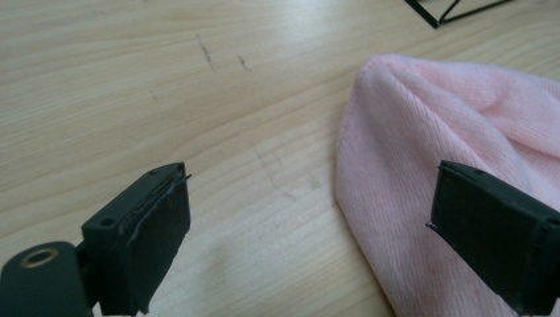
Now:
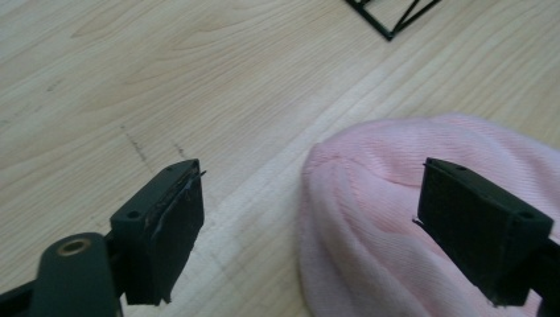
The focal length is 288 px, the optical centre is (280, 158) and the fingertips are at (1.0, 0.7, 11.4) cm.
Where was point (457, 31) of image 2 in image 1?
[496, 33]
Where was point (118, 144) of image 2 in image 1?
[190, 46]
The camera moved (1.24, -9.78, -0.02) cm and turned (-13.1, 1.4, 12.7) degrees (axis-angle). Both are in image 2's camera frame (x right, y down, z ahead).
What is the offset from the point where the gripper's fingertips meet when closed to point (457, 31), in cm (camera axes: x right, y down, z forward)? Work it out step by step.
Match in image 1: (496, 33)
Lens distortion: small
With the camera's turn undone = (496, 33) rotated by (13.1, -1.4, -12.7) degrees = (474, -105)
Shift in y = -105 - 31 = -136 px
Pixels from centre = -105 - 158 = -263 px
Depth = (focal length * move down - pixels from centre * move ahead) / shift = (288 * (-9.78) - (-263) * (-0.02)) / (-136) = (-2816.64 - 5.26) / (-136) = -2821.9 / (-136) = 20.7 cm
Right of the camera ~ 12.9 cm
Down from the camera ~ -9.3 cm
Offset = (right, down, depth) - fingertips = (12.9, -9.3, 20.7) - (1.0, 0.7, 11.4) = (11.9, -10.0, 9.3) cm
Would closing now pinch that exact spot? no
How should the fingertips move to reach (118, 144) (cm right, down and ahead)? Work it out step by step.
Match in image 1: (190, 46)
Lens distortion: small
With the camera's turn undone = (190, 46) rotated by (13.1, -1.4, -12.7) degrees = (138, -12)
Shift in y = -12 - 144 = -156 px
Pixels from centre = -12 - 158 = -170 px
Depth = (focal length * move down - pixels from centre * move ahead) / shift = (288 * (-9.78) - (-170) * (-0.02)) / (-156) = (-2816.64 - 3.4) / (-156) = -2820.04 / (-156) = 18.1 cm
Right of the camera = (x - centre x) * depth / focal length = (118 - 280) * 18.1 / 288 = -10.2 cm
Down from the camera = (y - centre y) * depth / focal length = (144 - 158) * 18.1 / 288 = -0.9 cm
Offset = (right, down, depth) - fingertips = (-10.2, -0.9, 18.1) - (1.0, 0.7, 11.4) = (-11.2, -1.6, 6.7) cm
Would closing now pinch that exact spot? no
